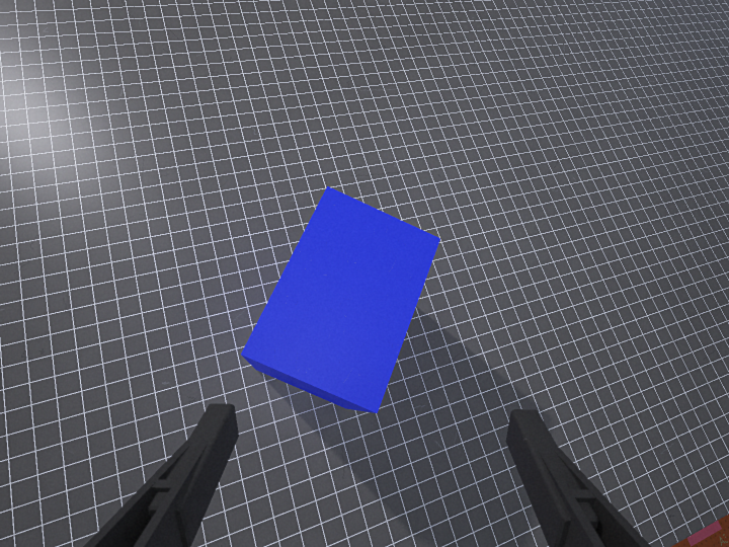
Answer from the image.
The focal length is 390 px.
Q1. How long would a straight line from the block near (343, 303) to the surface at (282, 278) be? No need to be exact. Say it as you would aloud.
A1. one inch

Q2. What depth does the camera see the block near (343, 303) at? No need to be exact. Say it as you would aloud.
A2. seven inches

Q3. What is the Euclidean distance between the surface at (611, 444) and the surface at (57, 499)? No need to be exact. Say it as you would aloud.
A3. thirteen inches

